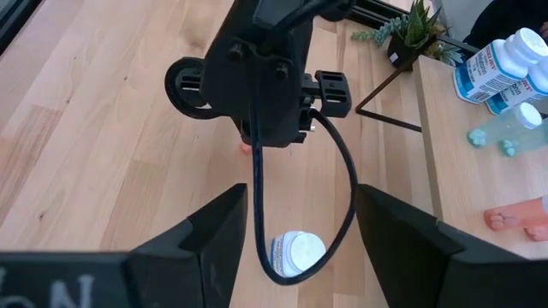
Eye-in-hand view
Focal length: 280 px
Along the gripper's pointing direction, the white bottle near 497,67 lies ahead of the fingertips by 23cm.
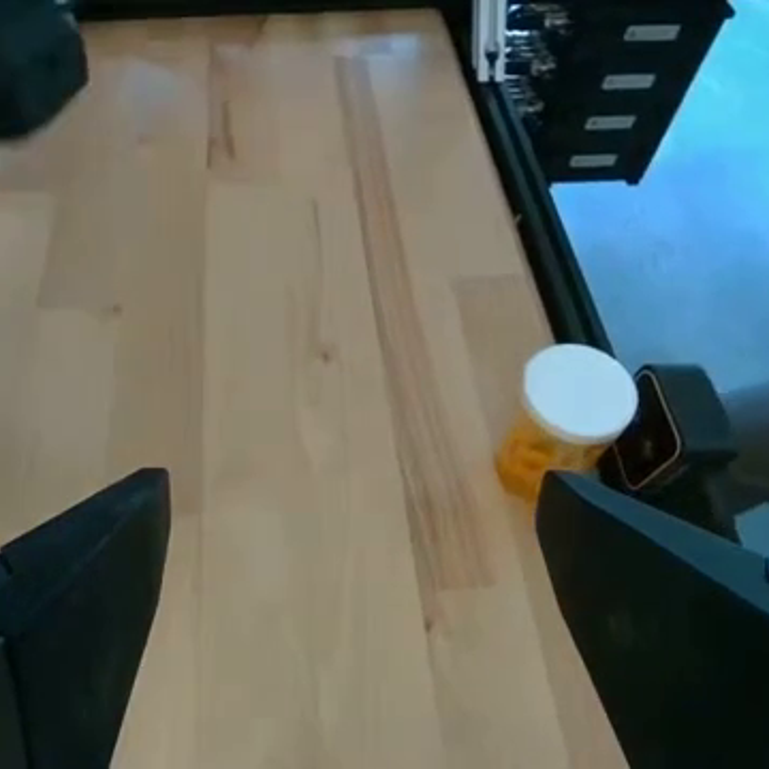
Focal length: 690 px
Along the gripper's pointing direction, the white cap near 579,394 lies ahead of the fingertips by 16cm.
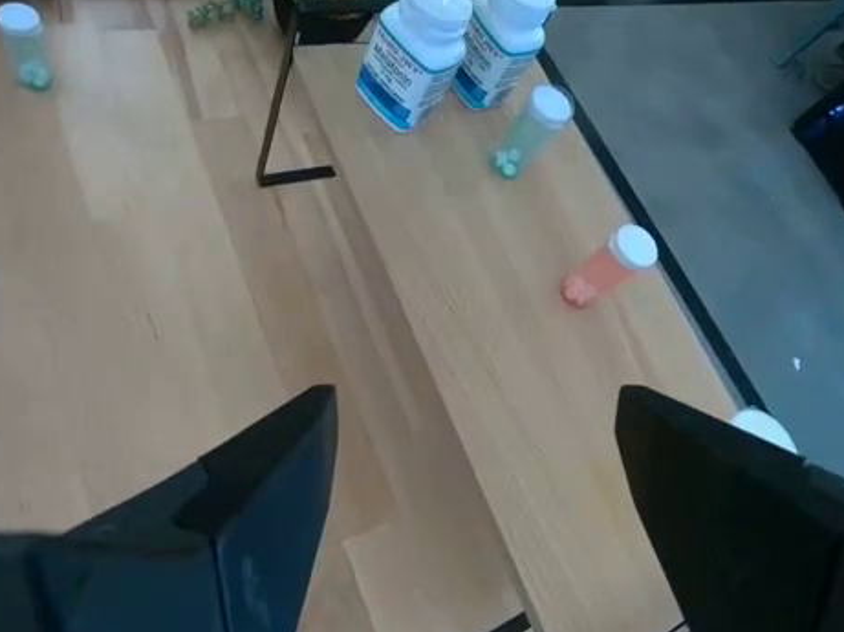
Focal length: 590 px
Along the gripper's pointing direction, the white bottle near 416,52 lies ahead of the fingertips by 27cm.
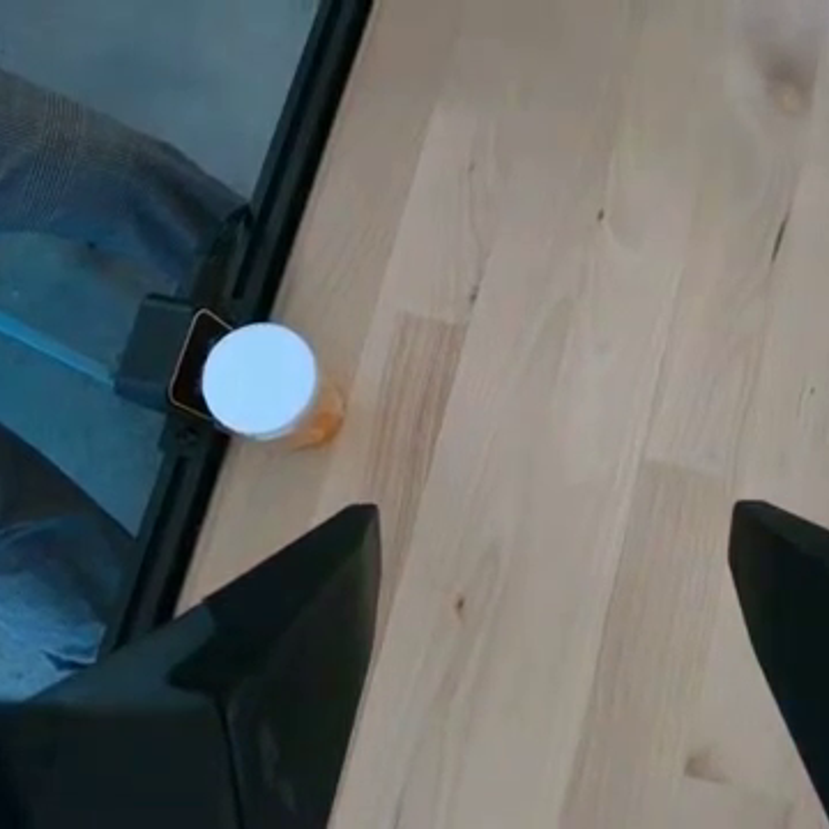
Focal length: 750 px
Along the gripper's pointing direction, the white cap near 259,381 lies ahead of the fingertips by 18cm.
